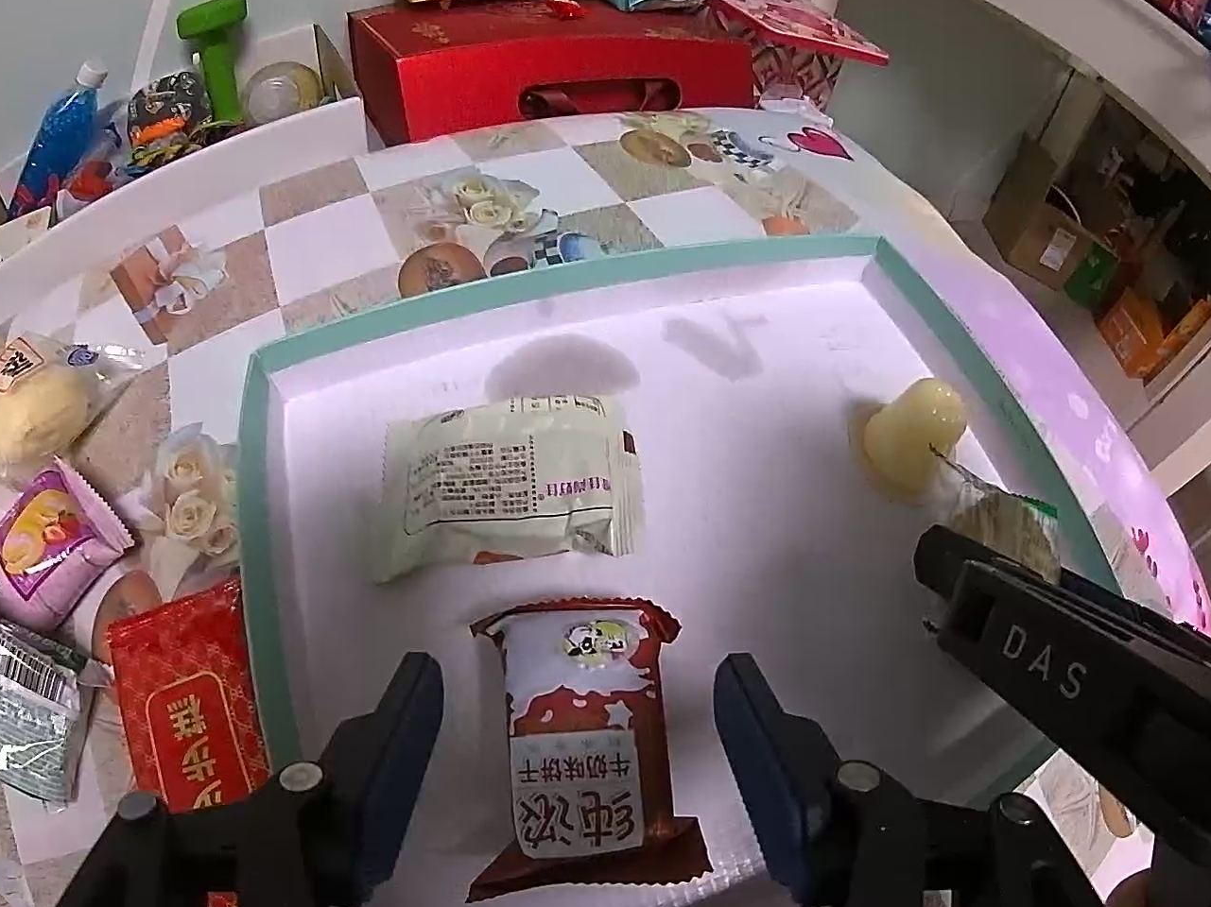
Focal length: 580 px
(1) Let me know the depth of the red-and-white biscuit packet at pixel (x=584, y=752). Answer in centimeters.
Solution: roughly 13.5cm
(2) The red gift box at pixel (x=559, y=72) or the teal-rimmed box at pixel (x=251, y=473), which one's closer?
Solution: the teal-rimmed box
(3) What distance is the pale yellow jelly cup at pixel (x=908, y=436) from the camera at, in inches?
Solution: roughly 7.3in
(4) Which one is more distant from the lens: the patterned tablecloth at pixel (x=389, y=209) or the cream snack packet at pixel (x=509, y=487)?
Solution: the patterned tablecloth
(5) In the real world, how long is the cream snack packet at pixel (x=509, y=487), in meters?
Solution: roughly 0.088m
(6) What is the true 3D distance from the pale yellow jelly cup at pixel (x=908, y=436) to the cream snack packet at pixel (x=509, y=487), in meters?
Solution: roughly 0.143m
